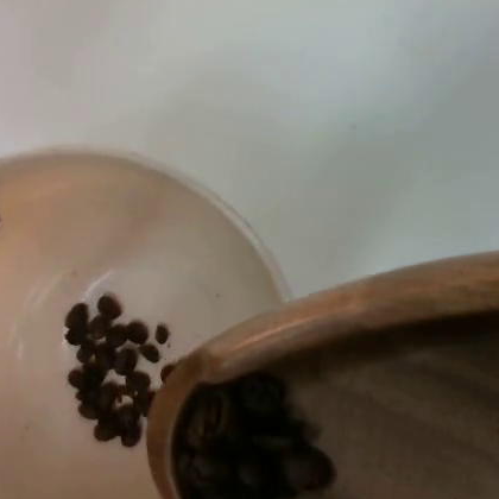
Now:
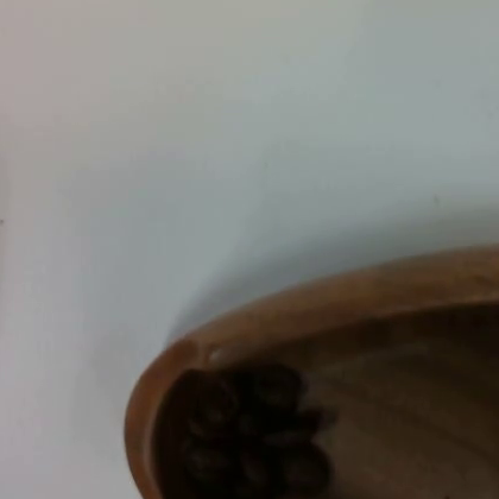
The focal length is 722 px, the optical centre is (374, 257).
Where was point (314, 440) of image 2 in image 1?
moved
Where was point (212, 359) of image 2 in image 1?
moved
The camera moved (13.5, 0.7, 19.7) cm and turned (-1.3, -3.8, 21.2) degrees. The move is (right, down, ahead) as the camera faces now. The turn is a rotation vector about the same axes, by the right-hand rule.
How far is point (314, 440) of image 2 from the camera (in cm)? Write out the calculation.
Match in image 1: it moved, so can't triangulate
Depth by eye: about 13.2 cm
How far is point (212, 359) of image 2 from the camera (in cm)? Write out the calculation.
Match in image 1: it moved, so can't triangulate
Depth by eye: about 12.3 cm
